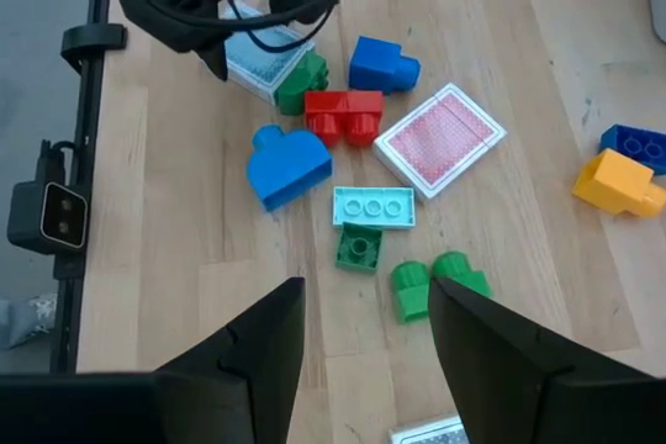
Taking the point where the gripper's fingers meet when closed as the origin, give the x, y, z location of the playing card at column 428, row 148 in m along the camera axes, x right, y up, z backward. [0.071, 0.080, -0.214]
